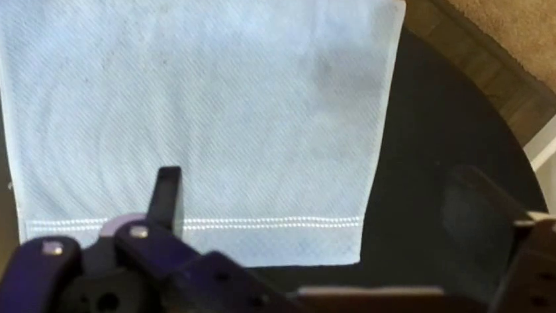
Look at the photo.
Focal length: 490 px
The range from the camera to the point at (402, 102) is 58.2 centimetres.
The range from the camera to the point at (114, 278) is 10.9 centimetres.
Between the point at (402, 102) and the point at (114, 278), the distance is 51.5 centimetres.
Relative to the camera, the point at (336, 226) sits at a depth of 61.3 centimetres.
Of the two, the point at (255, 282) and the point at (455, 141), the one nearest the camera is the point at (255, 282).
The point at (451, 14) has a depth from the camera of 147.1 centimetres.
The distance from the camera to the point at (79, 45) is 50.9 centimetres.
